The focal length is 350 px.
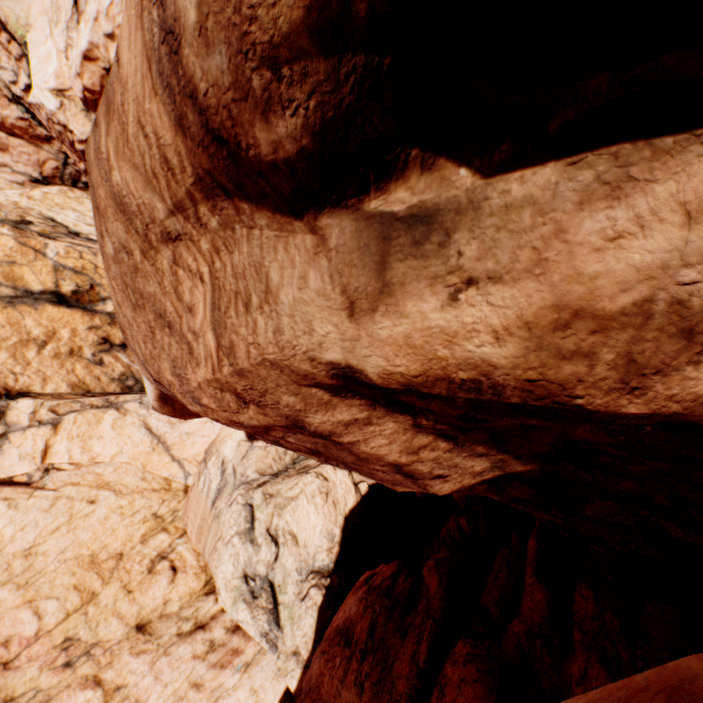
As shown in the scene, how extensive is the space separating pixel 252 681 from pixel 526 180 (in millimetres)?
15491

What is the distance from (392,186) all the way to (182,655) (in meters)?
16.5

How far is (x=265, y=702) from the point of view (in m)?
10.9

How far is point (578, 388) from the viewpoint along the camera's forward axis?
2271 mm

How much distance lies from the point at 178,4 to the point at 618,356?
12.7ft

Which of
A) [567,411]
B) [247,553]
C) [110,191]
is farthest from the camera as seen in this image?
[247,553]

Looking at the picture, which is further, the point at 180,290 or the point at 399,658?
the point at 399,658

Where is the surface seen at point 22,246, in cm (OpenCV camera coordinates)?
(-2043, -651, 2183)

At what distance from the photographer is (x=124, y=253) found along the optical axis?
15.3 ft

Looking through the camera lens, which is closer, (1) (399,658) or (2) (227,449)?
(1) (399,658)

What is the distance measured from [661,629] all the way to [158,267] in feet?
33.7

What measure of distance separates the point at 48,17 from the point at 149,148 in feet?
110

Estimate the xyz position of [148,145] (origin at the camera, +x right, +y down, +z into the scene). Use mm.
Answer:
(-2062, -2095, 3576)

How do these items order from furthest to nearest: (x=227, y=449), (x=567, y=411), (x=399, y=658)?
(x=227, y=449)
(x=399, y=658)
(x=567, y=411)

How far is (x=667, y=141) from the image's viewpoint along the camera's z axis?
1.87 meters

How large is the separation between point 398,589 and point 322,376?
8865 millimetres

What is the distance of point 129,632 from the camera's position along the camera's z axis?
12.9 metres

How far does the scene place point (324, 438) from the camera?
5305mm

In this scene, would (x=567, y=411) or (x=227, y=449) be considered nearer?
(x=567, y=411)

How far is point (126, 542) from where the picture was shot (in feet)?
50.7

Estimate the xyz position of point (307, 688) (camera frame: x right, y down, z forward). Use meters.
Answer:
(-1.22, 9.23, 9.64)

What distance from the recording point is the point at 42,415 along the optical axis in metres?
18.1

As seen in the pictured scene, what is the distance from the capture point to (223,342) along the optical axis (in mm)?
4113
